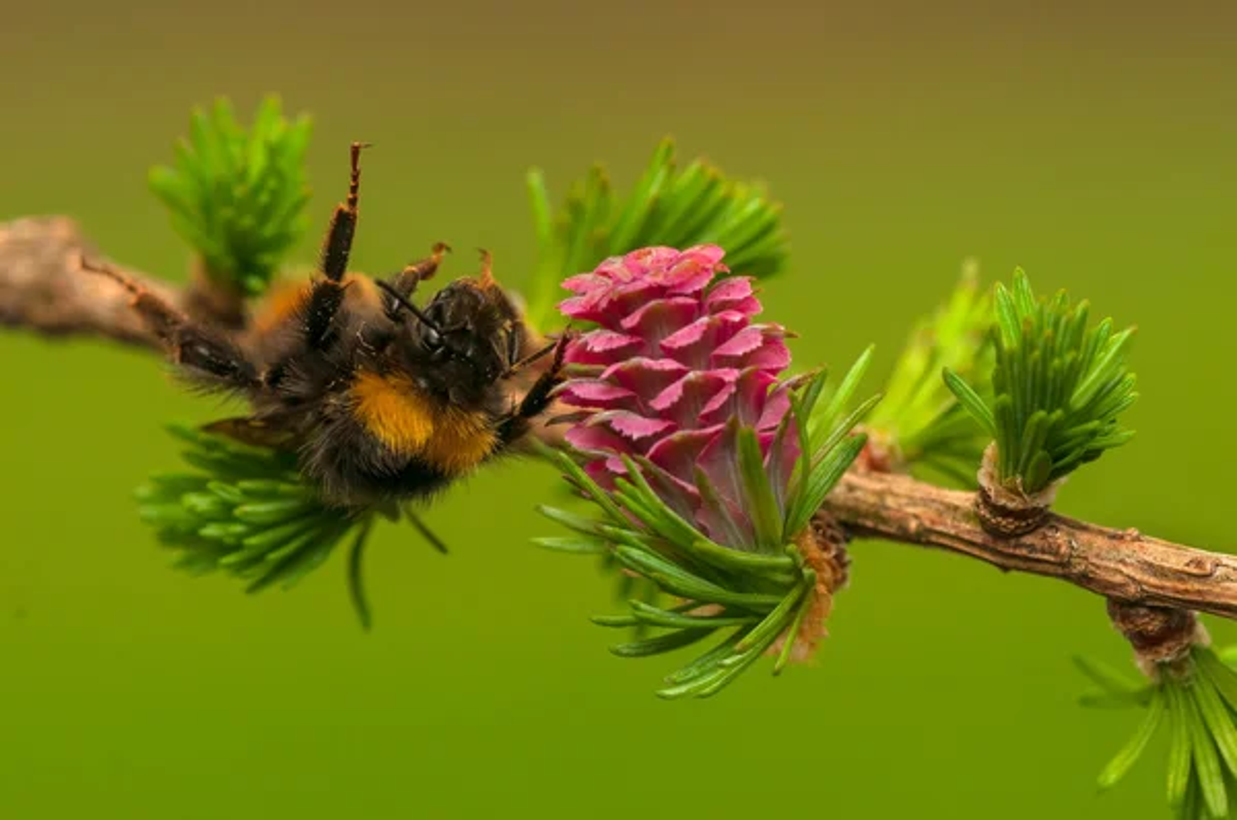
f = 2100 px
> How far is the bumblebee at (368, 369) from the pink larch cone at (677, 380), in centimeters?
2cm
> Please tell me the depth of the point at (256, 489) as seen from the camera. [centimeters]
11cm
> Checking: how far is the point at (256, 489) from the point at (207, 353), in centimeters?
1cm
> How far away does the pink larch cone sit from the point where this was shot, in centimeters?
9cm
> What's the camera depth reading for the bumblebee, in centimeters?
10cm
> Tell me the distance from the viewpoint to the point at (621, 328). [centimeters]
10cm
